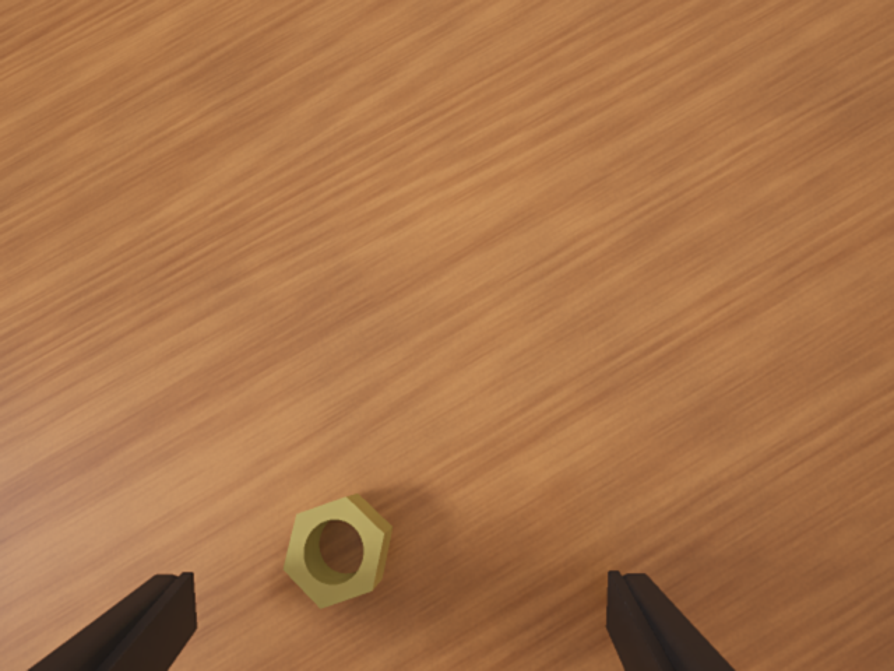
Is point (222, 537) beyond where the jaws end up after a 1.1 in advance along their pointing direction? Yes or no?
no

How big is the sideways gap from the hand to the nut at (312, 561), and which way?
0.8 in left

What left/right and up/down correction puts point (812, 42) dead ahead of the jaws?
4.1 in right; 4.9 in up

